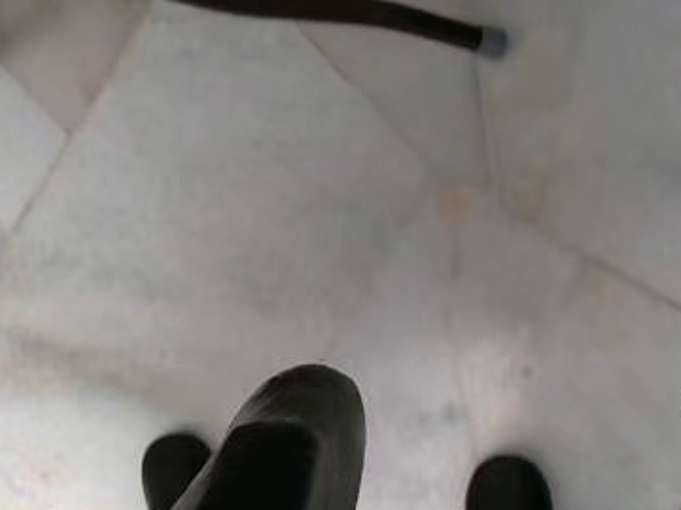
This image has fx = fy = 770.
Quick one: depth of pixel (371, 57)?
Estimated at 70.3 centimeters.
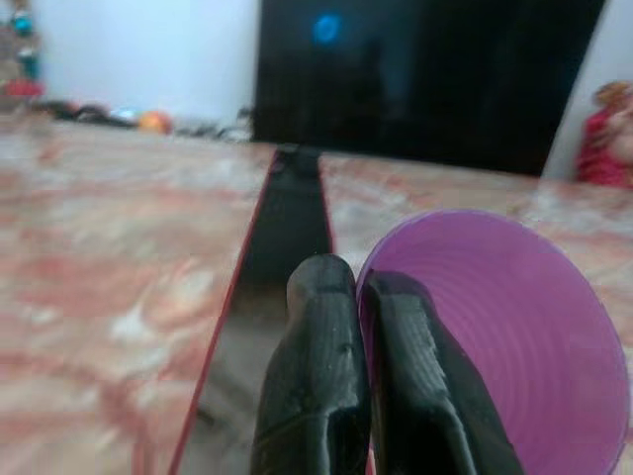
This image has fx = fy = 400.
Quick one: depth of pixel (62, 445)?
Estimated at 21.8 centimeters.
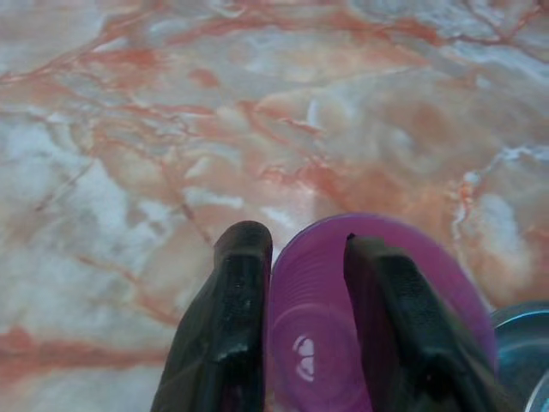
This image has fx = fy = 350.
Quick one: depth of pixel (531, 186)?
Estimated at 28.8 centimeters.
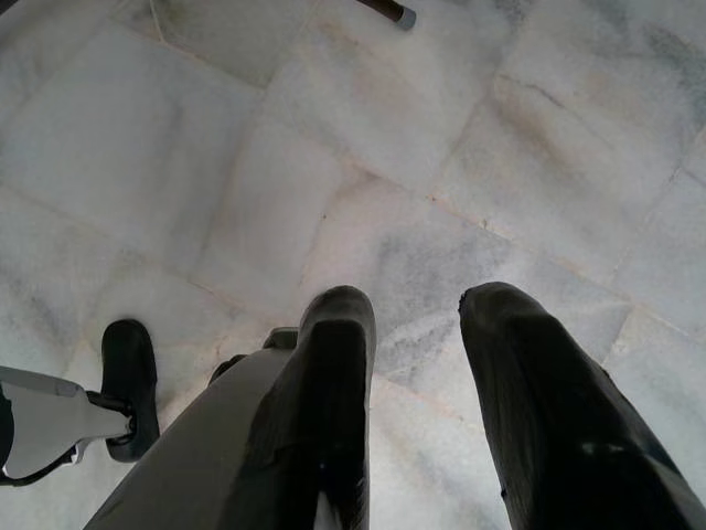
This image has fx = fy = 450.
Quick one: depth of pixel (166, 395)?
Estimated at 66.2 centimeters.
